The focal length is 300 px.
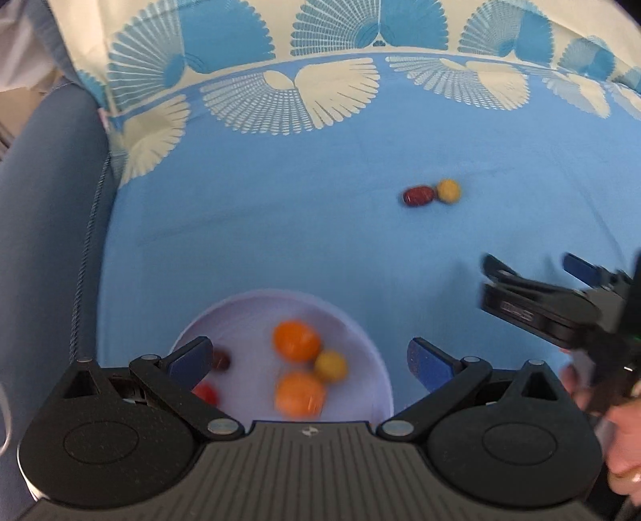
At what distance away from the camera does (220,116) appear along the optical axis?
0.385 meters

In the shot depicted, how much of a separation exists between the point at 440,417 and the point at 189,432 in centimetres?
5.9

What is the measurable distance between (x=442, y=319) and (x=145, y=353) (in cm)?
29.0

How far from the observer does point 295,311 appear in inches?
9.74

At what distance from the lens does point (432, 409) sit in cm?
6.6

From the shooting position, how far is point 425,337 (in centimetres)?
24.4

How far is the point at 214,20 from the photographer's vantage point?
0.301 metres

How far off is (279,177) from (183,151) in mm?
163

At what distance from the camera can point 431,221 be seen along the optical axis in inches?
11.33

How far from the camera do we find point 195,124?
389 mm

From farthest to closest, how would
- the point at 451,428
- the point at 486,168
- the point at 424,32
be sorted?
the point at 424,32 > the point at 486,168 > the point at 451,428

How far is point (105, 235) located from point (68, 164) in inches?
4.45

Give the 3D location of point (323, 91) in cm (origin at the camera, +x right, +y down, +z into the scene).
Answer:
(1.6, -25.9, 38.4)

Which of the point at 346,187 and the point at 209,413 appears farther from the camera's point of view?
the point at 346,187

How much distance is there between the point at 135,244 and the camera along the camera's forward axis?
317mm

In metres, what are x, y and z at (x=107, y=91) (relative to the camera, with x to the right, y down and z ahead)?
(-0.323, -0.278, 0.323)

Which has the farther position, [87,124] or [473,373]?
[87,124]
